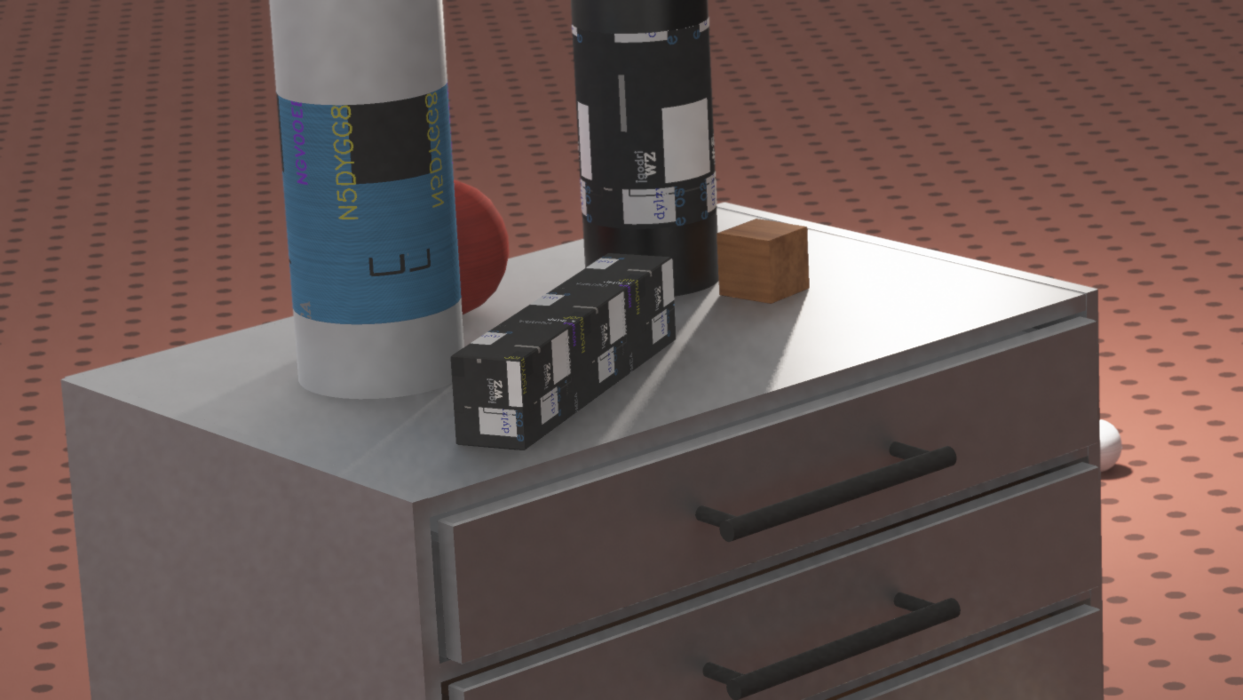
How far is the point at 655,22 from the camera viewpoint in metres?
2.063

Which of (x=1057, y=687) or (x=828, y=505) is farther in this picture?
(x=1057, y=687)

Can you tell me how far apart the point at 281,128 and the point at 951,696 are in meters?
0.474

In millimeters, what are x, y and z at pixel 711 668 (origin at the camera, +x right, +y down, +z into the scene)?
(45, 161, 1912)

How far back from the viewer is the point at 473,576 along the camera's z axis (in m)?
1.804

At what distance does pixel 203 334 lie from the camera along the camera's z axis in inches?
131.32

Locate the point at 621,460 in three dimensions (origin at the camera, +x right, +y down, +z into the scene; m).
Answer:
(0.000, 0.061, 2.091)

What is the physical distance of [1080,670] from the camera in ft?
6.923

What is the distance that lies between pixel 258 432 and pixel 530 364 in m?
0.151

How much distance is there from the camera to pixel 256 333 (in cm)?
207.7

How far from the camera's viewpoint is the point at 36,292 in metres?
3.498

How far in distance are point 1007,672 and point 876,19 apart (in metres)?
2.490

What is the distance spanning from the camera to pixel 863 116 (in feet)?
13.171

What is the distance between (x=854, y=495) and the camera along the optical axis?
1.914 m

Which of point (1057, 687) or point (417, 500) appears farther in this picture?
point (1057, 687)

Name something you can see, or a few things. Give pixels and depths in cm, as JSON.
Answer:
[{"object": "cube", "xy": [763, 260], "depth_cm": 207.9}]

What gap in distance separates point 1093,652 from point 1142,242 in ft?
4.610

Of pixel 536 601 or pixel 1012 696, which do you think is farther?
pixel 1012 696
